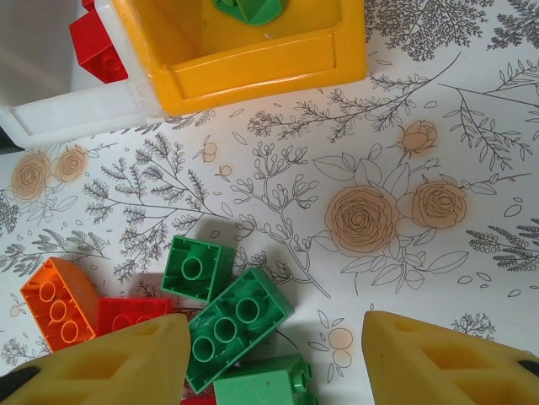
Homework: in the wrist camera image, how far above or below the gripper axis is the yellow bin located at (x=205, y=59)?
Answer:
6.7 cm up
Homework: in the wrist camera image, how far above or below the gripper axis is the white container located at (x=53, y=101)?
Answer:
4.2 cm up
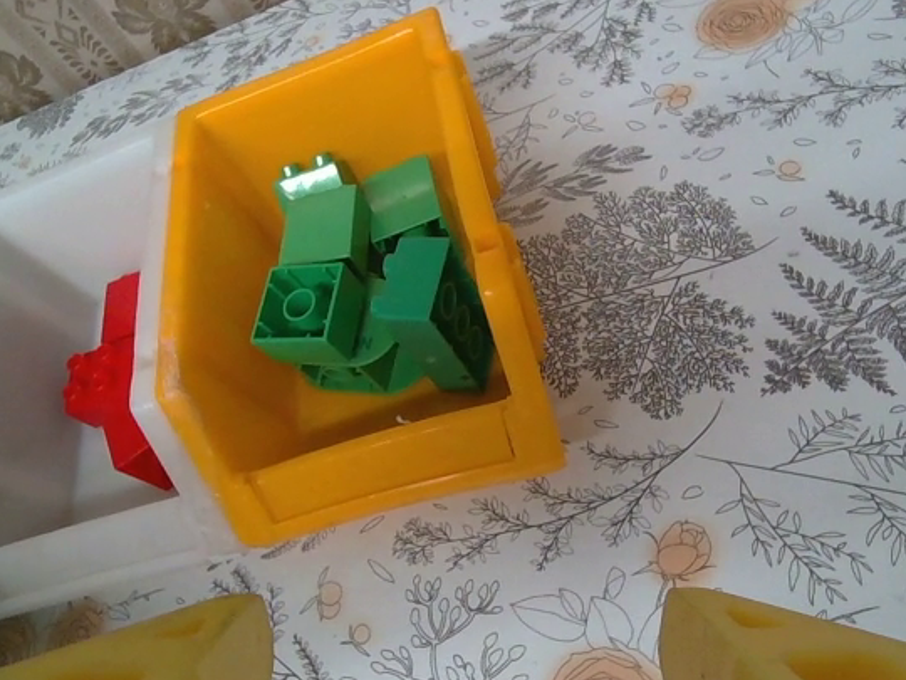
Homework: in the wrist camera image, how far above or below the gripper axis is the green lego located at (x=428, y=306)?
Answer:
0.2 cm up
